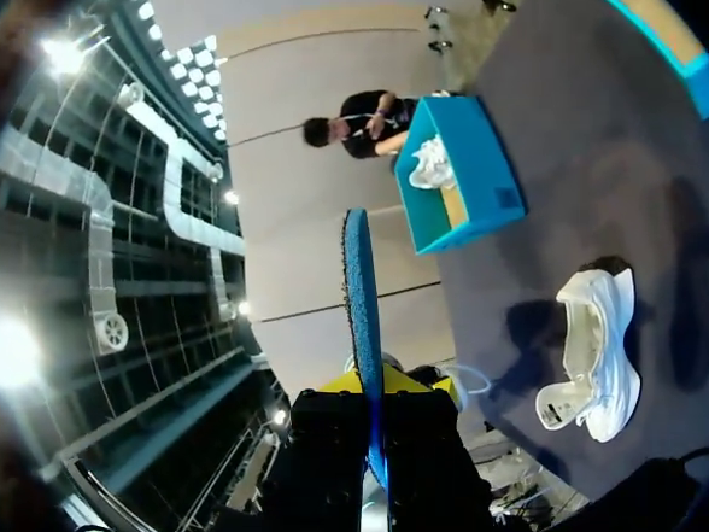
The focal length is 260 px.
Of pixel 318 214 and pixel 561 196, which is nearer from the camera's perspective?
pixel 561 196

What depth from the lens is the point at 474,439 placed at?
1.00 meters

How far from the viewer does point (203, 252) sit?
520.4 cm

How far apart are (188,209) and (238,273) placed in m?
2.05

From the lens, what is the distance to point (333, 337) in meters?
1.80

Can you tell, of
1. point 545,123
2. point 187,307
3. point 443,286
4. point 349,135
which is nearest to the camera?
point 545,123

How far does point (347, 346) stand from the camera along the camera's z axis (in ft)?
6.05

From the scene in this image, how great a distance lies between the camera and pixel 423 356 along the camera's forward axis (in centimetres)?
198.0

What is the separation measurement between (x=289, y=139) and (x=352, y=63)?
32.13 inches

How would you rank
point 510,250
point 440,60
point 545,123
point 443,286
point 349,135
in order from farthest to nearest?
point 440,60 → point 349,135 → point 443,286 → point 510,250 → point 545,123

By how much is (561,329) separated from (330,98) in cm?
204.2

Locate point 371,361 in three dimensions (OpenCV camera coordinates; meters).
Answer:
(0.006, 0.035, 0.088)

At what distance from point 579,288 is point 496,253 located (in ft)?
1.15

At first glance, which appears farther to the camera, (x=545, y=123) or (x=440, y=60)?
(x=440, y=60)

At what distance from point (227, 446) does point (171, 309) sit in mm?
3556

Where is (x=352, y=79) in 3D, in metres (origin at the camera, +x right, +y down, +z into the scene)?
(-0.048, -1.486, 1.623)

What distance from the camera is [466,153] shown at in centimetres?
41.8

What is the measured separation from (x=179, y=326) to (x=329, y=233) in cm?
456.9

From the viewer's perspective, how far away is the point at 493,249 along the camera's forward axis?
22.10 inches

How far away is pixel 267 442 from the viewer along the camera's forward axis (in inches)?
207.16

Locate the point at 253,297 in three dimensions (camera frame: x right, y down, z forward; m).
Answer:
(-0.741, 0.224, 1.752)

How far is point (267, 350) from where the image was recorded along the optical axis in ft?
5.84

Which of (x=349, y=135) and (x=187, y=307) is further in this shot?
(x=187, y=307)
